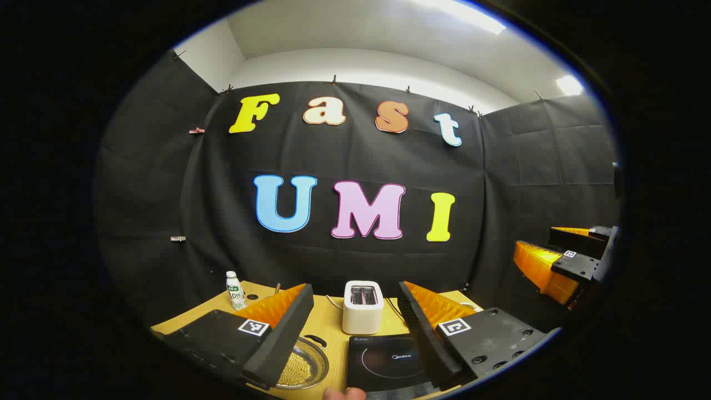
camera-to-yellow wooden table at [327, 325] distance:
51.0 cm
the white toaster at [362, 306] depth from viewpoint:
45.0 cm
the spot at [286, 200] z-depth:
85.6 cm
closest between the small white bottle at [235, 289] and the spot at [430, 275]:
The small white bottle at [235, 289]
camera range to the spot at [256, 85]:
80.8 cm
